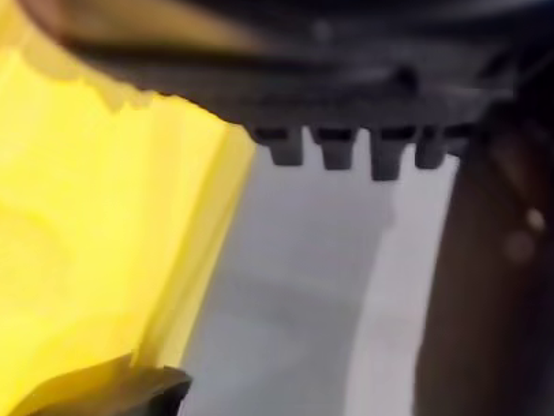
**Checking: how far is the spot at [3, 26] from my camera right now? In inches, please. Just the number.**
5.3

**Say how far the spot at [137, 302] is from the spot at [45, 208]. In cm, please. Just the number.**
16.1

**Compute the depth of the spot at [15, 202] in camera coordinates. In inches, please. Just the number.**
6.5

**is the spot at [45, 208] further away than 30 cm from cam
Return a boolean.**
false

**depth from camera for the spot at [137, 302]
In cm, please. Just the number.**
33.0

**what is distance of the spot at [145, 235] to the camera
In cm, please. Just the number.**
30.4

